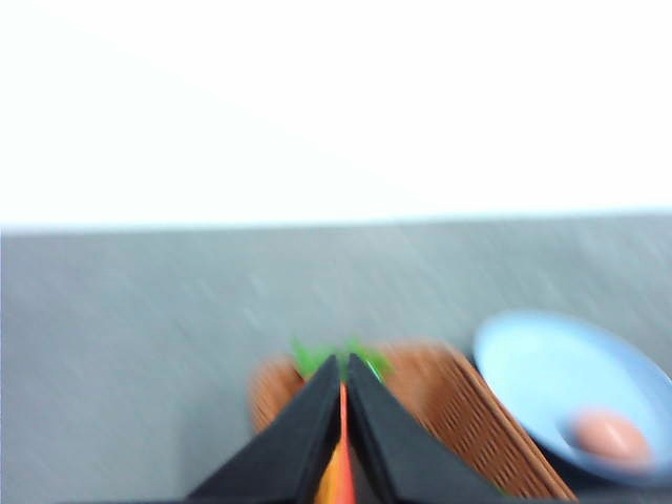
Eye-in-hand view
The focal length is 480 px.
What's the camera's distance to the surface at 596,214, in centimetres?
about 104.6 centimetres
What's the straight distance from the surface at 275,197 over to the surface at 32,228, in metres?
about 0.362 metres
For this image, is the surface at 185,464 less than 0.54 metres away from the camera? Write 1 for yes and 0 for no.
1
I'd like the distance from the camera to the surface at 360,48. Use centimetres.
about 72.6 centimetres
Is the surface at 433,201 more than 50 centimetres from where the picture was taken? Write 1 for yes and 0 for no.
1
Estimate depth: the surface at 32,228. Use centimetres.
about 71.1 centimetres
